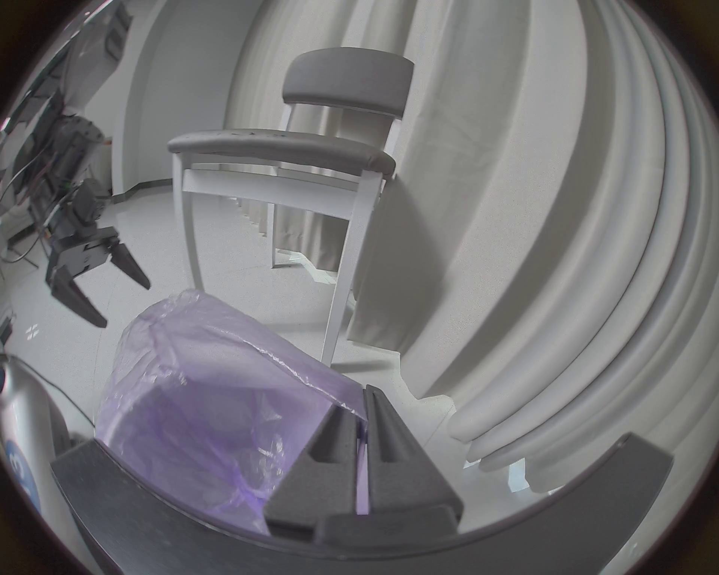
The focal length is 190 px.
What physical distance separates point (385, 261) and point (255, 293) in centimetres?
45.4

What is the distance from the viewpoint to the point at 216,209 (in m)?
1.194

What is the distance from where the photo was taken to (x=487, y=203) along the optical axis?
269mm

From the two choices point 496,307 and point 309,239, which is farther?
point 309,239

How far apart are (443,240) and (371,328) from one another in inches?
10.52

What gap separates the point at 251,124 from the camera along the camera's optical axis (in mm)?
789

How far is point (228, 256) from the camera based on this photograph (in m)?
0.731

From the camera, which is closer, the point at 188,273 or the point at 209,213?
the point at 188,273

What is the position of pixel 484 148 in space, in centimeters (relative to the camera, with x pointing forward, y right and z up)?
(23.7, 20.4, 22.8)

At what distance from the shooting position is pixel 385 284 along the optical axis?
0.406 m

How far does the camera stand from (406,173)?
289 millimetres

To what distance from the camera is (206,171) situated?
21.7 centimetres

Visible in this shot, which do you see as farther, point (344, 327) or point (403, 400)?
point (344, 327)

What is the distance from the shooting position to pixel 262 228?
92.5 cm

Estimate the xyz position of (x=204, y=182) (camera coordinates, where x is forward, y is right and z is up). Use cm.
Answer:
(22.9, -24.2, 16.5)

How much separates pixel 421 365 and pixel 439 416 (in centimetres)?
15.2

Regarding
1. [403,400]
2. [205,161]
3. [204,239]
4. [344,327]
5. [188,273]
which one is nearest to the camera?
[205,161]

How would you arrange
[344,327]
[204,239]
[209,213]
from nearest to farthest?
[344,327], [204,239], [209,213]

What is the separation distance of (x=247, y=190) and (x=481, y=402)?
0.517 metres

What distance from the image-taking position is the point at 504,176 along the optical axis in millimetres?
230

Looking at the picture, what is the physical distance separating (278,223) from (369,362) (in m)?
0.644

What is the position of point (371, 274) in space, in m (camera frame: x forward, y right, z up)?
(0.398, 0.025, 0.029)

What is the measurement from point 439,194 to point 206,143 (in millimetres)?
371
